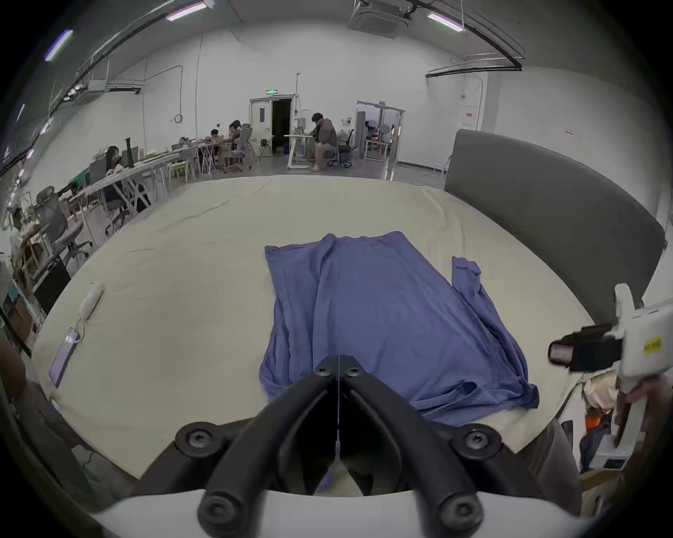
Looking at pixel (367, 180) and pixel (264, 383), the camera sits closer to pixel (264, 383).
Seen from the camera, pixel (305, 190) lies at a depth of 90.6cm.
Pixel (237, 306) lies at roughly 33.2cm from the camera.
In this image, the depth of pixel (510, 304) is roughly 37.1cm.
Of pixel (469, 204) and pixel (421, 361), the one nearer the lens is pixel (421, 361).
